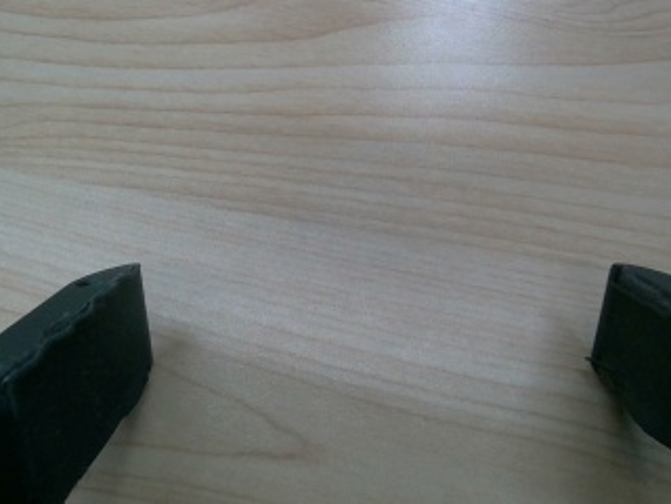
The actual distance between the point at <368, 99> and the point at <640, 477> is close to eleven centimetres.
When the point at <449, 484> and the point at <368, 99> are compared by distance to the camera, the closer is the point at <449, 484>.
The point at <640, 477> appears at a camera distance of nine centimetres.
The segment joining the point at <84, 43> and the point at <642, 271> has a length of sixteen centimetres.
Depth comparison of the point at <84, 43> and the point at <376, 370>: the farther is the point at <84, 43>.
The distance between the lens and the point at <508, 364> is ten centimetres.
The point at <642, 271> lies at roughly eight centimetres from the camera.
